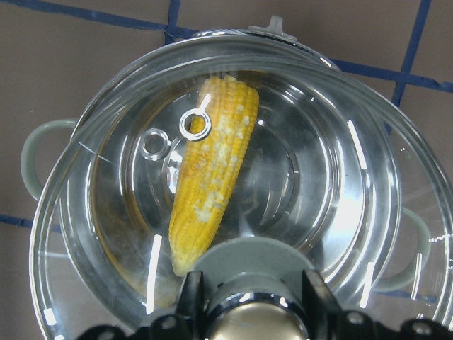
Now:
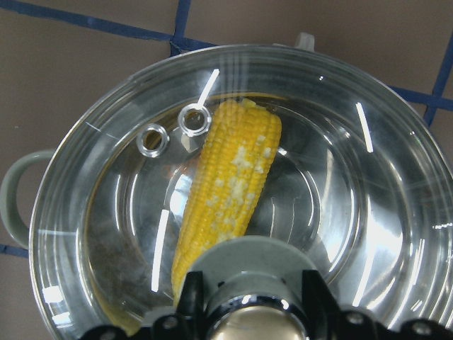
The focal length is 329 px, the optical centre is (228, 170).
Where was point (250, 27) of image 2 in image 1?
[234, 16]
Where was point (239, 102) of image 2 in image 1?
[221, 77]
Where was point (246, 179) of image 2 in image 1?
[229, 144]
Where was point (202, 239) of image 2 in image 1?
[193, 198]
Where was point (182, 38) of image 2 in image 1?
[175, 27]
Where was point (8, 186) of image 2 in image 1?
[27, 148]
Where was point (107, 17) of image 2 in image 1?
[109, 10]
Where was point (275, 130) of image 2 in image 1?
[252, 101]
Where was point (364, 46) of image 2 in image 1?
[337, 29]
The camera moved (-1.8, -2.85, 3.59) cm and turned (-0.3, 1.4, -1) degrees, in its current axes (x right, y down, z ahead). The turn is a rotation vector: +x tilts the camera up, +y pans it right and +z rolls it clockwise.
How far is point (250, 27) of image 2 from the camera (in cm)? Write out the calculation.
Match in image 1: (234, 16)
Lens distortion: small
Corrected for the turn = (234, 16) rotated by (0.3, -1.4, 1) degrees = (229, 14)
Disparity in x = 229 - 250 = -21 px
Pixels from centre = 229 - 228 = 1 px
Depth = (focal length * move right - pixels from centre * move ahead) / disparity = (329 * (-1.8) - 1 * 3.59) / (-21) = (-592.2 - 3.59) / (-21) = -595.79 / (-21) = 28.4 cm
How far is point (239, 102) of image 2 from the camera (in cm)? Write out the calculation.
Match in image 1: (221, 77)
Lens distortion: small
Corrected for the turn = (221, 77) rotated by (0.3, -1.4, 1) degrees = (215, 75)
Disparity in y = 75 - 102 = -27 px
Pixels from centre = 75 - 170 = -95 px
Depth = (focal length * move down - pixels from centre * move ahead) / disparity = (329 * (-2.85) - (-95) * 3.59) / (-27) = (-937.65 - (-341.05)) / (-27) = -596.6 / (-27) = 22.1 cm
